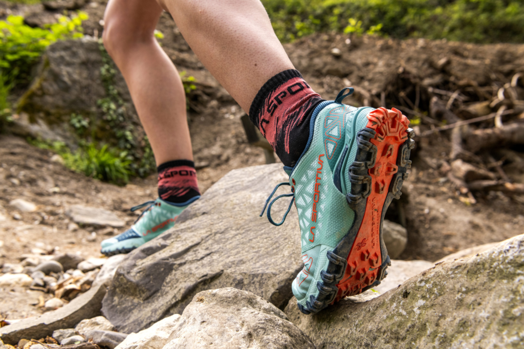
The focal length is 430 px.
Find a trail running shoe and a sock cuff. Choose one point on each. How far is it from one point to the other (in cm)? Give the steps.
Trail running shoe: pixel (345, 199), depth ≈ 45.0 cm
Sock cuff: pixel (268, 90), depth ≈ 48.6 cm
Difference in the image plane ≈ 14.6 cm
Depth difference = 48.6 − 45.0 = 3.6 cm
Distance = √(difference in the image plane² + depth difference²) = √(14.6² + 3.6²) = 15.0 cm
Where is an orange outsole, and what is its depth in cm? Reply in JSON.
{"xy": [374, 201], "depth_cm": 45.4}
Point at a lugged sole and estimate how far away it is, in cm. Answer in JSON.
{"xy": [367, 208], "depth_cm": 45.2}
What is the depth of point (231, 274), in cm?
61.5
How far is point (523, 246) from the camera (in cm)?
34.6
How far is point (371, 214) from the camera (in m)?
0.457
